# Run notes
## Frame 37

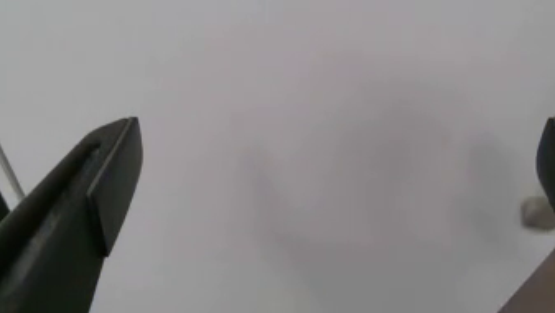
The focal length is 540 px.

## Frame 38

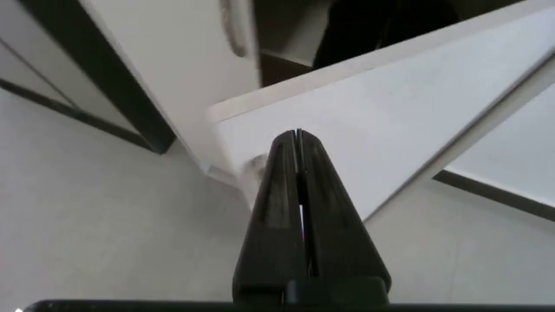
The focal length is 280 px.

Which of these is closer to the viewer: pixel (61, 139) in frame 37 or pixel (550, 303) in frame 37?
pixel (61, 139) in frame 37
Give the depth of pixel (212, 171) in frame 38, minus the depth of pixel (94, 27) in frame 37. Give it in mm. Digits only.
784
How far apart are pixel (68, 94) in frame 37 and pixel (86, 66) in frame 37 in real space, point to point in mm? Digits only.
29
